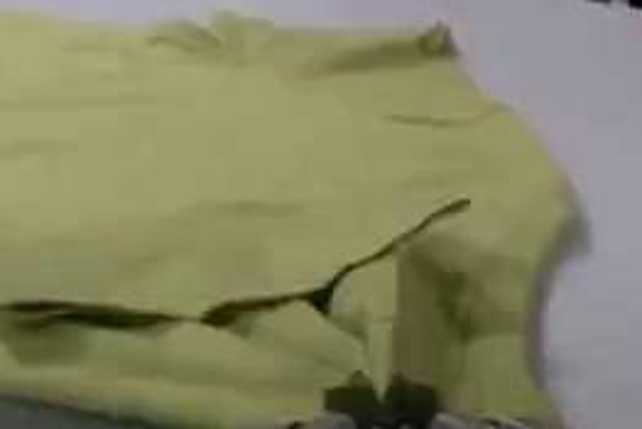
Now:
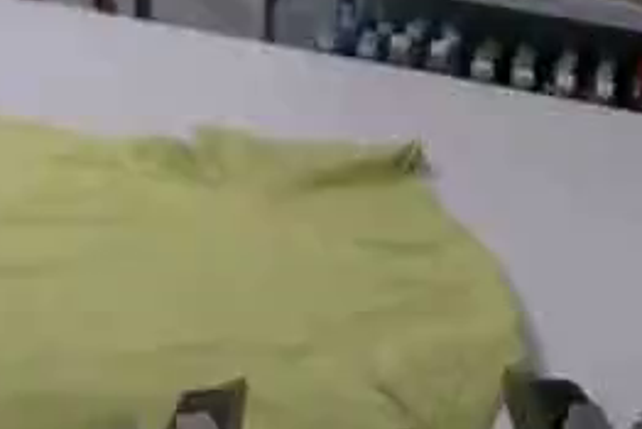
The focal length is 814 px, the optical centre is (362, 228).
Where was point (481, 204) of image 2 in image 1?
[509, 99]
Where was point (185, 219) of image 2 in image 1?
[194, 115]
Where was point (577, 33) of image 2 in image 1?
out of view
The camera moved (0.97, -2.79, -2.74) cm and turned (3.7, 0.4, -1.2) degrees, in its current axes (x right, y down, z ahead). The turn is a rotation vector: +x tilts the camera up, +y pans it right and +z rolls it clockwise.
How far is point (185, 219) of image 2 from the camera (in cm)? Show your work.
In image 1: (194, 115)
Lens distortion: small
With the camera's turn undone = (194, 115) rotated by (-3.7, -0.4, 1.2) degrees = (191, 165)
Shift in y = 165 − 219 = -54 px
Pixels from centre = 165 − 228 = -63 px
Depth = (focal length × move down − pixels from centre × move ahead) ÷ shift = (814 × (-2.79) − (-63) × (-2.74)) ÷ (-54) = (-2271.06 − 172.62) ÷ (-54) = -2443.68 ÷ (-54) = 45.3 cm
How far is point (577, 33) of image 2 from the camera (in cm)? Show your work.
In image 1: out of view, so can't triangulate
Depth by eye ≈ 155.7 cm
